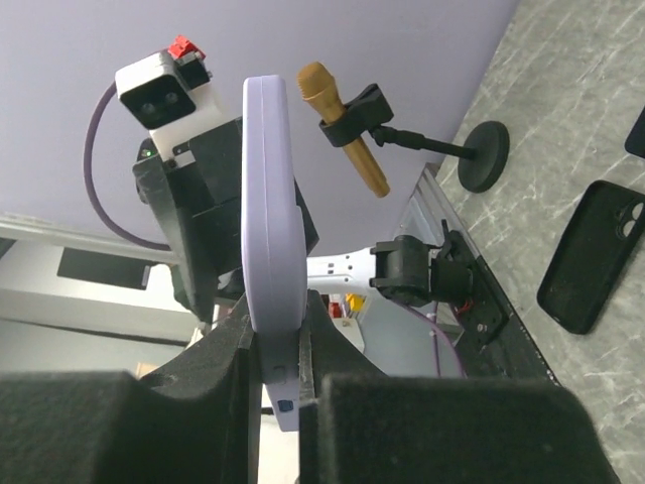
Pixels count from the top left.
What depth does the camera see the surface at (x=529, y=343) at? 52.4 cm
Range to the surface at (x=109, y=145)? 76.5 cm
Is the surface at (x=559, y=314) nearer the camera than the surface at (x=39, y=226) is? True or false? true
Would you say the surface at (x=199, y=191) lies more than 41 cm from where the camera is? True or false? false
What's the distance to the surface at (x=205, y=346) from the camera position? 9.1 cm
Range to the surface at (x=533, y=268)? 54.1 cm
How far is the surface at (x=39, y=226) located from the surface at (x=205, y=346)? 93.0 cm
